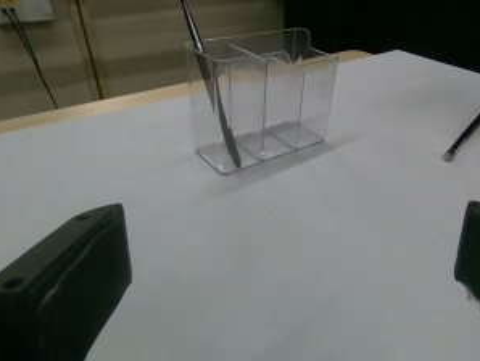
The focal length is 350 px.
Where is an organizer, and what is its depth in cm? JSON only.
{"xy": [261, 76], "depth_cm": 27.7}
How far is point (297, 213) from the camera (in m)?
0.27
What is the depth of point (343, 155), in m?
0.34
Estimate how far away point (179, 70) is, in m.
1.61
